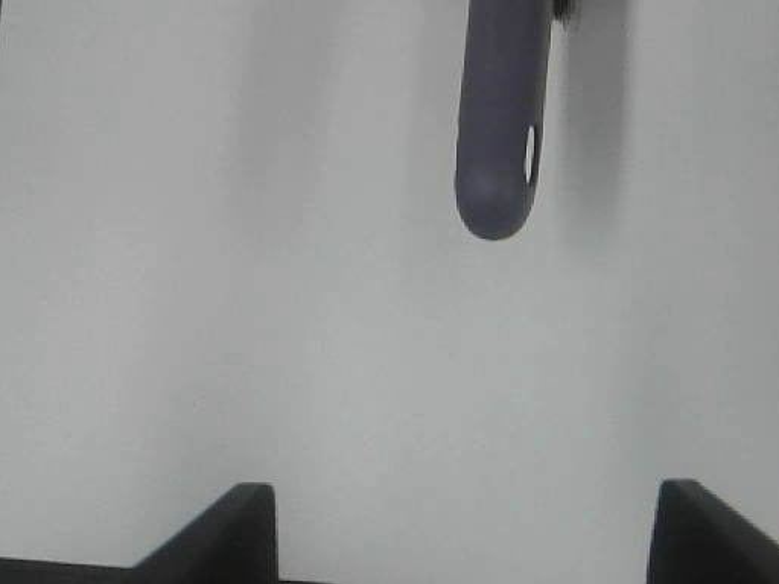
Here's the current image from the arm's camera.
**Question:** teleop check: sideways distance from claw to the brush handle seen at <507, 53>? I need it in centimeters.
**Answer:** Right: 1.9 centimeters

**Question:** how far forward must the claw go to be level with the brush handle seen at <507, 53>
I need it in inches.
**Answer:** 7.0 inches

